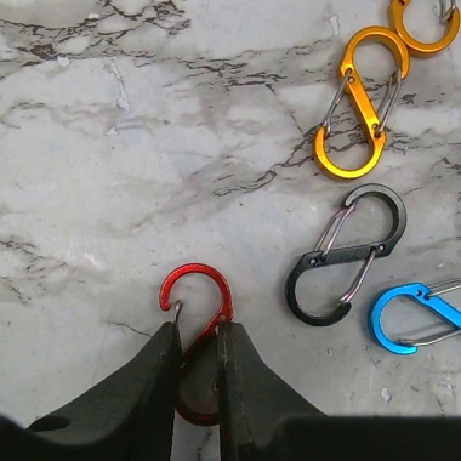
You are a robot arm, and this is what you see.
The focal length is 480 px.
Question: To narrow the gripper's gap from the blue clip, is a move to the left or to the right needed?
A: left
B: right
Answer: B

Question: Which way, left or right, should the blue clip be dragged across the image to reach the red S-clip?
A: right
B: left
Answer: B

